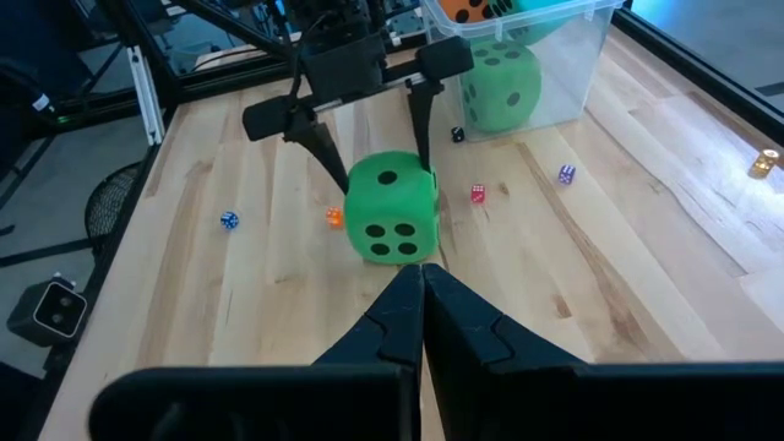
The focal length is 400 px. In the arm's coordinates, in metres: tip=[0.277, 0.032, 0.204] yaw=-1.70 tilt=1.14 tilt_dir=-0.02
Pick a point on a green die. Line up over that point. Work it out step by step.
Green die: pixel (391, 210)
Going straight down, the gripper lands: below the picture
Offset right in the picture ≈ -0.042 m
Offset up in the picture ≈ 0.171 m
Picture right, in the arm's axes = (cos(yaw), sin(yaw)) = (cos(-1.70), sin(-1.70)) = (-0.129, -0.992)
Picture up, in the arm's axes = (-sin(yaw), cos(yaw)) = (0.992, -0.129)
Move = offset right · picture right + offset up · picture up = -0.042 · (-0.129, -0.992) + 0.171 · (0.992, -0.129) = (0.175, 0.020) m
Goal = tip + move = (0.277, 0.032) + (0.175, 0.020) = (0.452, 0.052) m
Distance to move = √(0.175² + 0.020²) = 0.176 m
Already lined up (within 0.02 m)? 0.176 ≥ 0.02, so no
